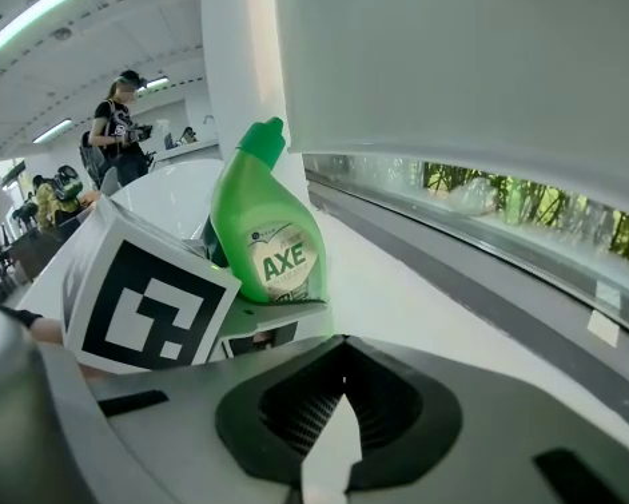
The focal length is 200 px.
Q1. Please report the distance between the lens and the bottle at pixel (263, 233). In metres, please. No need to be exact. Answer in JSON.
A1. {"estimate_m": 0.15}

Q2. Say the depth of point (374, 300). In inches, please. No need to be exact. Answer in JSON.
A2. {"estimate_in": 11}

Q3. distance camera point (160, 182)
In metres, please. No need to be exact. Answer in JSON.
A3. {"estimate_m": 0.86}

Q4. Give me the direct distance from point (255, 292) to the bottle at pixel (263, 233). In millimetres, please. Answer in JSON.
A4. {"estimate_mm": 51}

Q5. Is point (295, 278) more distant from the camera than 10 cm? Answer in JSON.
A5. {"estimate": true}

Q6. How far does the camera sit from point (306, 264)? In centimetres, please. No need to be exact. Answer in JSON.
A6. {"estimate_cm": 19}

